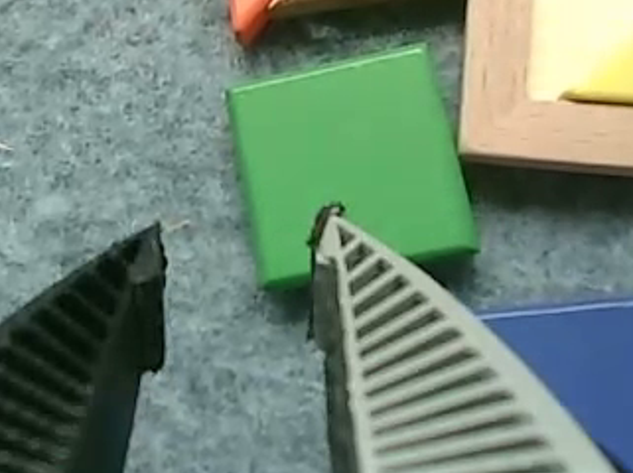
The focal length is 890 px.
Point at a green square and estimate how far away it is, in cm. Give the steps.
Location: (351, 158)
Edges: (242, 197), (457, 146)
Span in pixels = sqrt((457 - 242)**2 + (197 - 146)**2) = 221 px
Physical span ~ 3.6 cm
Depth = focal length * physical span / span in pixels = 890 * 3.6 / 221 = 14.5 cm
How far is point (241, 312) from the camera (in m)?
0.152
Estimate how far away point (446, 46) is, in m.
0.155
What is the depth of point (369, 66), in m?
0.148
